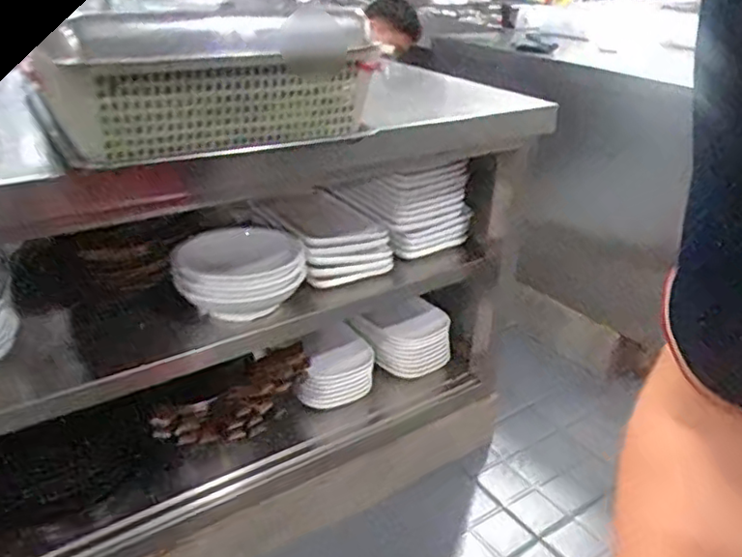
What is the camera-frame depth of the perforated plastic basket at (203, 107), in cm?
77.4
